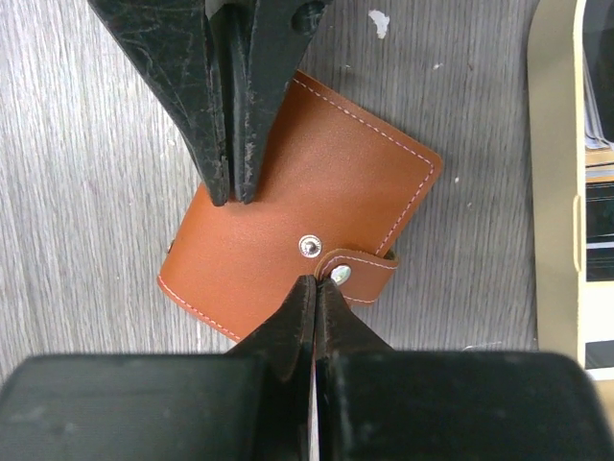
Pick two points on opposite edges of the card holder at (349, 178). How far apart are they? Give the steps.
True size ≈ 10.0 cm
Edges: (231, 337), (367, 113)
Size in pixels = √((367 − 231)² + (337 − 113)²) = 262 px
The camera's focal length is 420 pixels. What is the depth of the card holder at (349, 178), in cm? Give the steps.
Distance from the camera = focal length × true size / size in pixels = 420 × 10.0 / 262 = 16.0 cm
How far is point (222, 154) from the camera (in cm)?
12.3
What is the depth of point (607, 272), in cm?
15.1
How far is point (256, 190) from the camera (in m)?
0.151
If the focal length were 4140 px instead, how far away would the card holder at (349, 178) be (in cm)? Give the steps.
Distance from the camera = focal length × true size / size in pixels = 4140 × 10.0 / 262 = 158.0 cm
